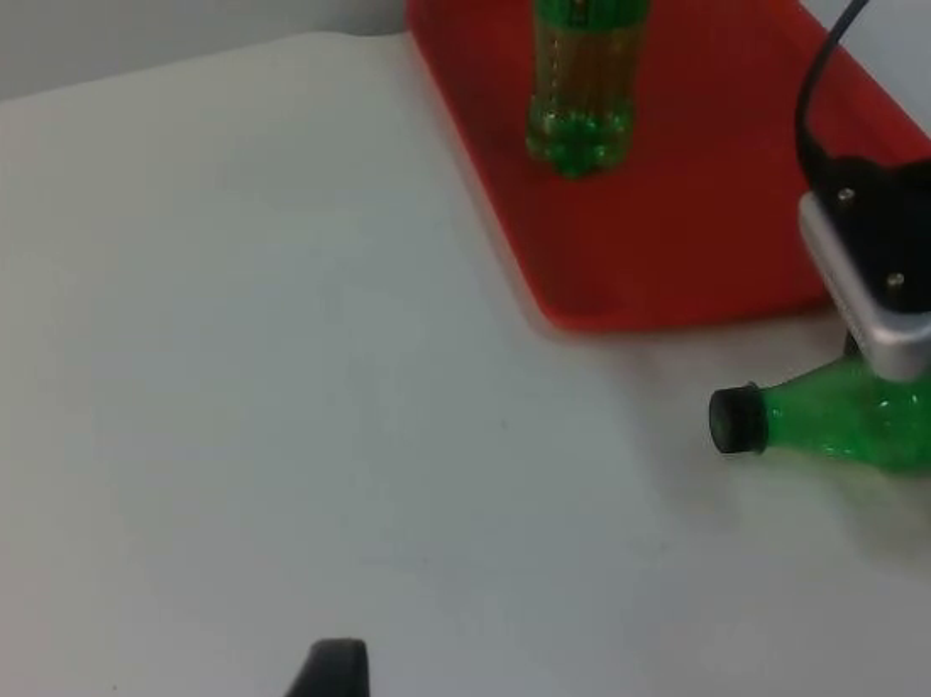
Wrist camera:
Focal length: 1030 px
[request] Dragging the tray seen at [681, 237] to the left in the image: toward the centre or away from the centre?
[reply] Toward the centre
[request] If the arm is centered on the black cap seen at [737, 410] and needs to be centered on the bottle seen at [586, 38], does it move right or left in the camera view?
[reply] Left
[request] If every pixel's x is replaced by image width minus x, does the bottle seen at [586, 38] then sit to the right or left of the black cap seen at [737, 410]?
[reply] Right
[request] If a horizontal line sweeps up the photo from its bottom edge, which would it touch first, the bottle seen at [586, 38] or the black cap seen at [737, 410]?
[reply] The black cap
